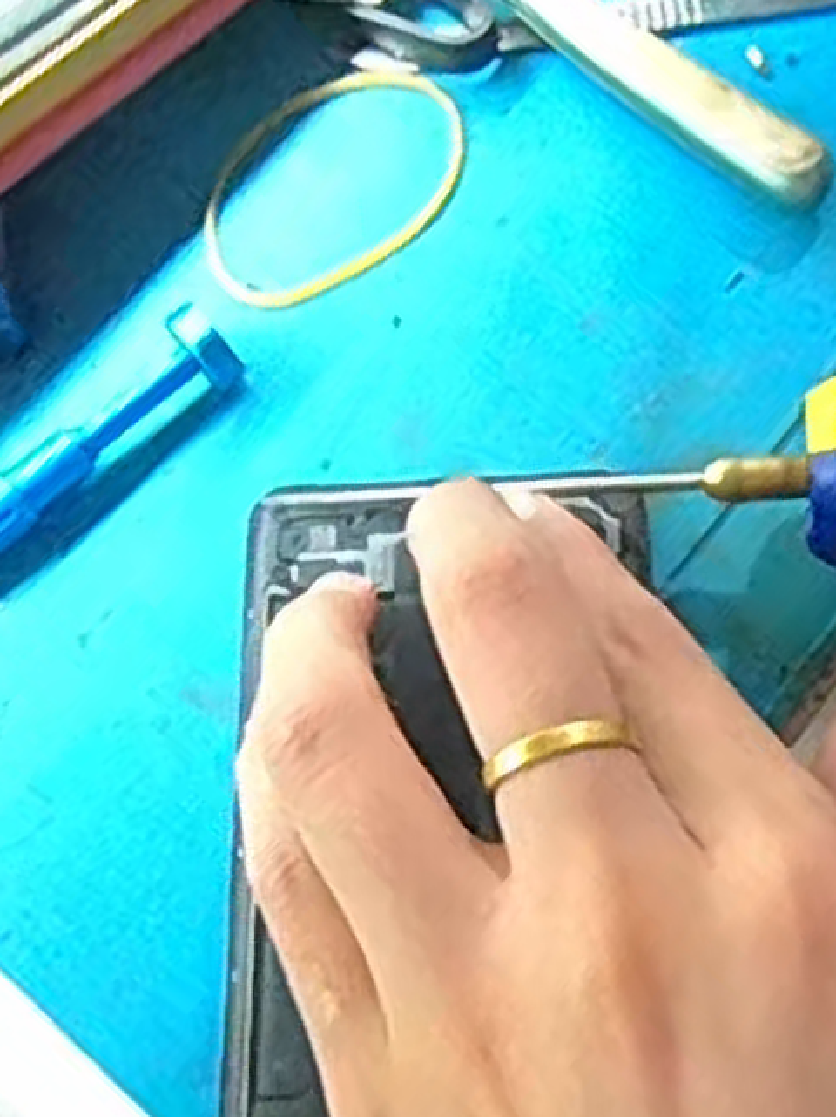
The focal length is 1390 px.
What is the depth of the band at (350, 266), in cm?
28.7
